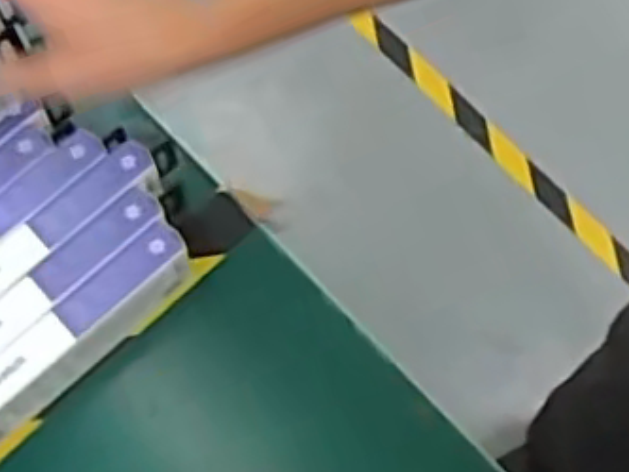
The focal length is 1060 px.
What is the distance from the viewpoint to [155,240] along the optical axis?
676 millimetres

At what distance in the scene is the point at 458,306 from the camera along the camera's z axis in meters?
1.62

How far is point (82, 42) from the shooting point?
560mm

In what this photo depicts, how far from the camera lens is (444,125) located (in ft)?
5.47

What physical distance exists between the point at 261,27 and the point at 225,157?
3.439 ft

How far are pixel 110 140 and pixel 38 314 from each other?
0.404 ft

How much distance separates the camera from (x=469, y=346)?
1.60 metres

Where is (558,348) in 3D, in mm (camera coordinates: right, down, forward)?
(367, 167, 1609)

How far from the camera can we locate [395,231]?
1646mm

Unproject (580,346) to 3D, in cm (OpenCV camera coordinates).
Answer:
(40.2, 16.5, 161.0)

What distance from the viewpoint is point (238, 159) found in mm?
1600

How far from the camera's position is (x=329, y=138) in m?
1.64

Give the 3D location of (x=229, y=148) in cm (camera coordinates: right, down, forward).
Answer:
(-12.7, -13.3, 159.7)

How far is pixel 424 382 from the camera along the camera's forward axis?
156.9cm
